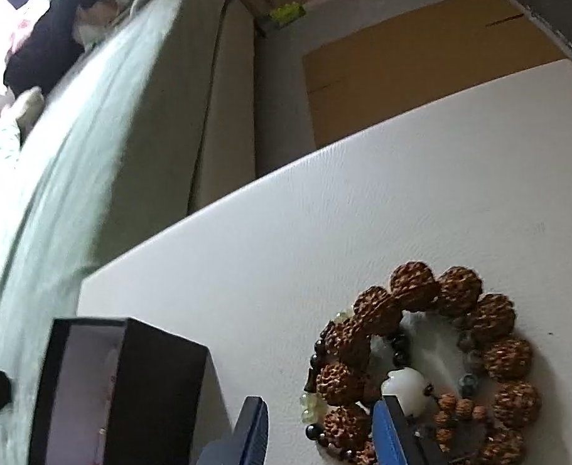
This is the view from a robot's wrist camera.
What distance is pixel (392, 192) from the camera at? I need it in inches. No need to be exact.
Estimated at 8 inches.

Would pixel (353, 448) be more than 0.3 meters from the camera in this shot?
no

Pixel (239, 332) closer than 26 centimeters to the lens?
yes

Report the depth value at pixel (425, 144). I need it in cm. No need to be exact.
It's about 20 centimeters away.

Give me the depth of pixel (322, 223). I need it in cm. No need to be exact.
Roughly 21 centimeters.

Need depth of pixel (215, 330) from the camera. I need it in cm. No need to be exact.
Roughly 22 centimeters from the viewpoint.

